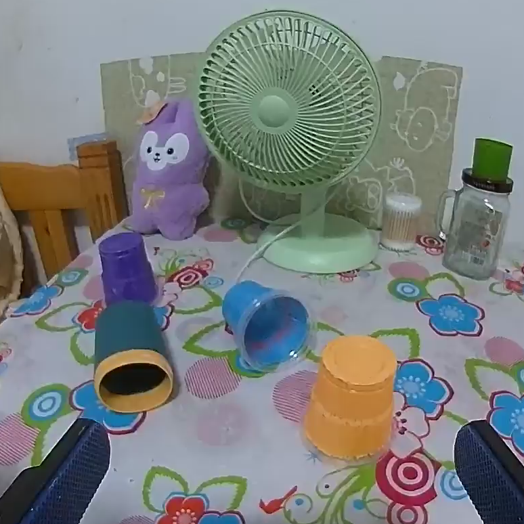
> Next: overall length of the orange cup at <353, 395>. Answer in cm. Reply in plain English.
close to 9 centimetres
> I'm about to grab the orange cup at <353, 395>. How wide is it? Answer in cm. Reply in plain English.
6 centimetres wide.
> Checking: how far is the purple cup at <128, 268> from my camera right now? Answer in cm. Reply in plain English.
It's about 44 centimetres away.
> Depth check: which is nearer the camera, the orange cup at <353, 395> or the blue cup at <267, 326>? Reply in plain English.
It looks like the orange cup is nearer.
